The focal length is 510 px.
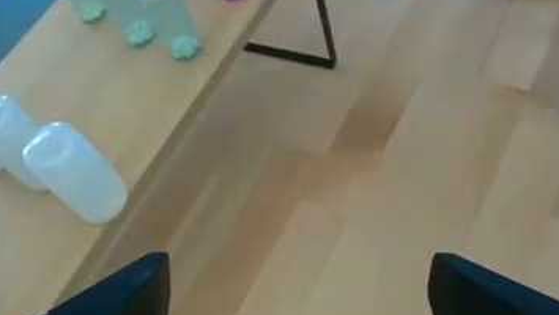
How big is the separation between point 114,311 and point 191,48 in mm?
307

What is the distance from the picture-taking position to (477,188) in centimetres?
42.4

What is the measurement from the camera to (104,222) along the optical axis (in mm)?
301

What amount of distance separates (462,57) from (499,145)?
0.108m

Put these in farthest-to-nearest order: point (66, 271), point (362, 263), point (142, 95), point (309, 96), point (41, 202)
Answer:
1. point (309, 96)
2. point (362, 263)
3. point (142, 95)
4. point (41, 202)
5. point (66, 271)

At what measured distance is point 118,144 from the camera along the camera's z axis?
1.101ft

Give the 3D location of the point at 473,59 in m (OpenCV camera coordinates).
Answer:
(0.184, -0.093, 0.504)

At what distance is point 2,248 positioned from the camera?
0.306m

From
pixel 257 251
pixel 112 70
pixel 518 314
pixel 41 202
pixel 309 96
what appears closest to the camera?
pixel 518 314

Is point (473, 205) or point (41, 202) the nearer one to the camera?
point (41, 202)

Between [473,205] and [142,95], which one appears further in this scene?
[473,205]

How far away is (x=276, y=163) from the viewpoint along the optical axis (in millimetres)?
482

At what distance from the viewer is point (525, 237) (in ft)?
1.287

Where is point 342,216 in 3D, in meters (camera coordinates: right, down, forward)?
(0.053, 0.051, 0.435)

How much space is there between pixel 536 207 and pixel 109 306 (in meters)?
0.398

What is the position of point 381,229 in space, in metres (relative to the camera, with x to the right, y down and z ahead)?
(0.083, 0.059, 0.421)

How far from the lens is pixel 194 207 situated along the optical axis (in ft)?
1.554

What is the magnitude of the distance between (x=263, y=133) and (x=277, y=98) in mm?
45

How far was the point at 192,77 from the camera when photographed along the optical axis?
35.6 cm

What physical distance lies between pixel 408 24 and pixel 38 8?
2187 mm

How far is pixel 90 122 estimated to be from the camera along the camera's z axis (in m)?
0.353

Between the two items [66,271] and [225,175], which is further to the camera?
[225,175]

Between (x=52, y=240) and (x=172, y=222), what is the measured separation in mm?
173
